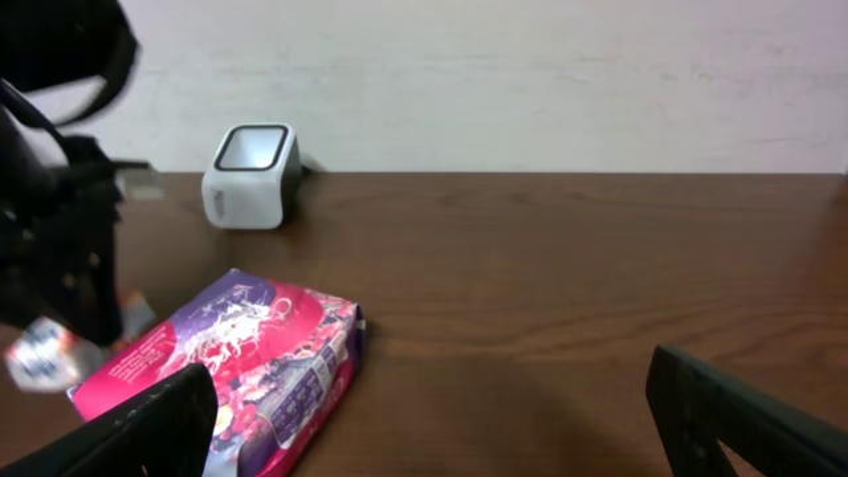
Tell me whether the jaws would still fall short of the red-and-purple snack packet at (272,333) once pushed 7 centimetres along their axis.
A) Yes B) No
A
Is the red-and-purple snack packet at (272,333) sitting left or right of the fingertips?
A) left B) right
A
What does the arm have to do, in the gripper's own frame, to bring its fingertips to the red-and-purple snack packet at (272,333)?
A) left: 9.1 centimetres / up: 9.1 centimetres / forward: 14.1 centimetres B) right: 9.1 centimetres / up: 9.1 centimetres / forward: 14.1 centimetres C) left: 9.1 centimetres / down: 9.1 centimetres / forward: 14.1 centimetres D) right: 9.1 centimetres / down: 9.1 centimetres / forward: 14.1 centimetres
C
